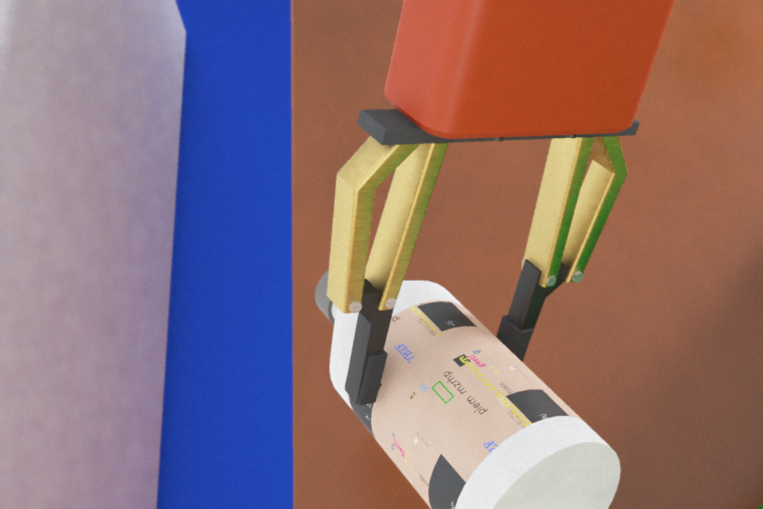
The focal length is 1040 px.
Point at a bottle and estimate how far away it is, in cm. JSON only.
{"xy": [470, 413], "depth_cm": 37.8}
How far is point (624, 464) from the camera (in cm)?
55.9
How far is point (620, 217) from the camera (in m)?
0.636
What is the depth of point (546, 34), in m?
0.338
